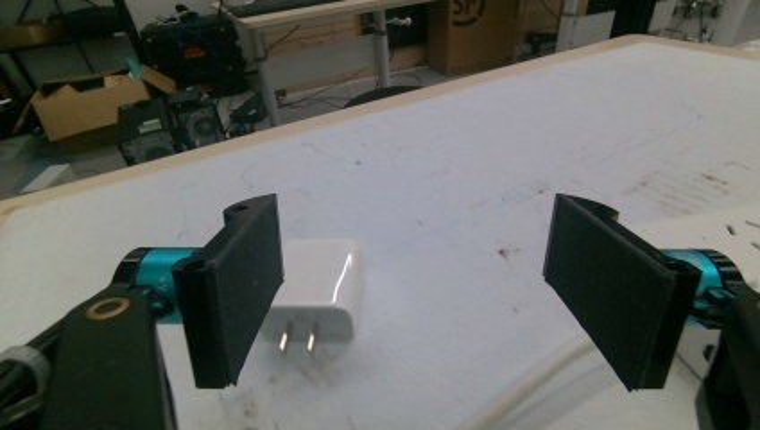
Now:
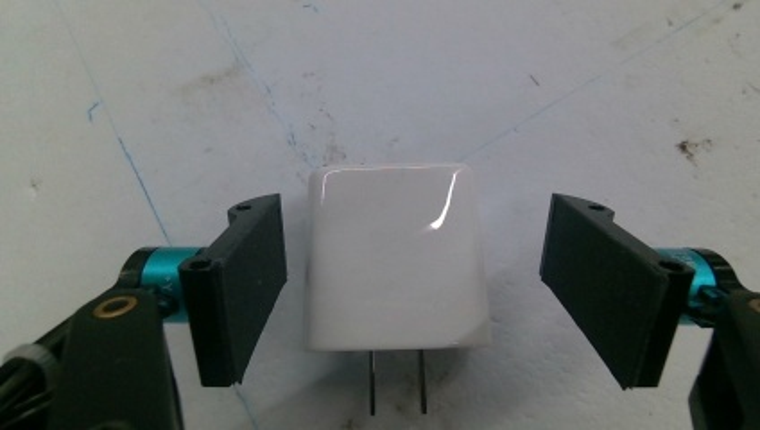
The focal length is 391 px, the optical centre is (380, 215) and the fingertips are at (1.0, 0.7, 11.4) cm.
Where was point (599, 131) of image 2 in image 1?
[453, 245]
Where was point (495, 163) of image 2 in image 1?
[391, 260]
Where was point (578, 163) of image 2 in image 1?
[438, 260]
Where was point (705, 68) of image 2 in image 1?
[519, 217]
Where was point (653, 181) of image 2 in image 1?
[481, 268]
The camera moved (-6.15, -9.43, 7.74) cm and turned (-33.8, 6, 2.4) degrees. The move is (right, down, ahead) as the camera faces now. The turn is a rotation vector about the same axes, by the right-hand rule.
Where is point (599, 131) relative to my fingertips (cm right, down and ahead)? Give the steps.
Match in image 1: (453, 245)
Lens distortion: small
With the camera's turn undone = (453, 245) rotated by (33.8, -6, -2.4) degrees = (413, -7)
Disparity in x = 413 - 599 = -186 px
Pixels from centre = 413 - 380 = 33 px
Depth = (focal length · move right - pixels from centre · move ahead) / disparity = (391 · (-6.15) - 33 · 7.74) / (-186) = (-2404.65 - 255.42) / (-186) = -2660.07 / (-186) = 14.3 cm
Right of the camera = (x - centre x) · depth / focal length = (599 - 380) · 14.3 / 391 = 8.0 cm
Down from the camera = (y - centre y) · depth / focal length = (131 - 215) · 14.3 / 391 = -3.1 cm
Offset = (right, down, depth) - fingertips = (8.0, -3.1, 14.3) - (1.0, 0.7, 11.4) = (7.0, -3.8, 2.9) cm
Is that point where the fingertips would close? no
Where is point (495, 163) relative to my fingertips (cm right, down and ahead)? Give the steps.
Match in image 1: (391, 260)
Lens distortion: small
With the camera's turn undone = (391, 260) rotated by (33.8, -6, -2.4) degrees = (344, 14)
Disparity in x = 344 - 495 = -151 px
Pixels from centre = 344 - 380 = -36 px
Depth = (focal length · move right - pixels from centre · move ahead) / disparity = (391 · (-6.15) - (-36) · 7.74) / (-151) = (-2404.65 - (-278.64)) / (-151) = -2126.01 / (-151) = 14.1 cm
Right of the camera = (x - centre x) · depth / focal length = (495 - 380) · 14.1 / 391 = 4.1 cm
Down from the camera = (y - centre y) · depth / focal length = (163 - 215) · 14.1 / 391 = -1.9 cm
Offset = (right, down, depth) - fingertips = (4.1, -1.9, 14.1) - (1.0, 0.7, 11.4) = (3.1, -2.6, 2.7) cm
Is that point where the fingertips would close? no
